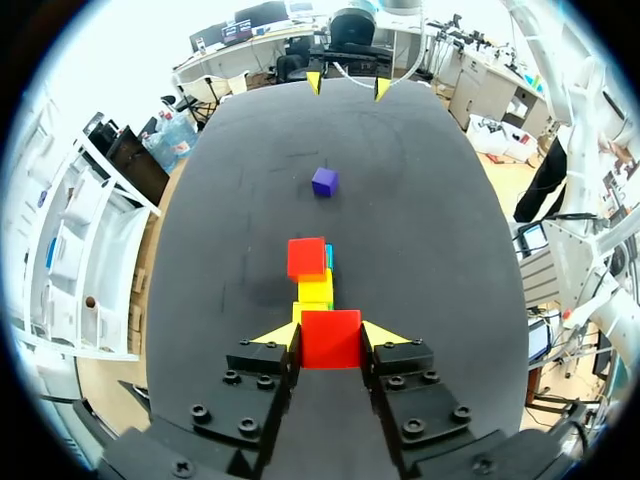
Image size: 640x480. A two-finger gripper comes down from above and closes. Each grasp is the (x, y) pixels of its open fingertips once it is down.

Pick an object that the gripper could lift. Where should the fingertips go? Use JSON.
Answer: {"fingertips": [[310, 181], [341, 190]]}

